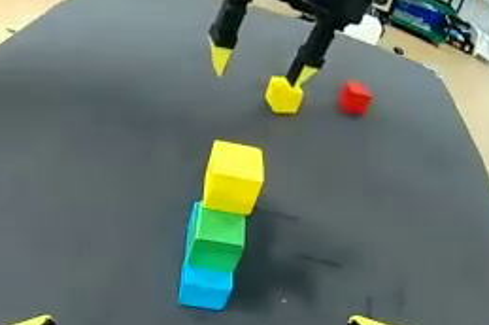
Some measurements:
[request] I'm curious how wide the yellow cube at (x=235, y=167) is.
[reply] 3.2 centimetres.
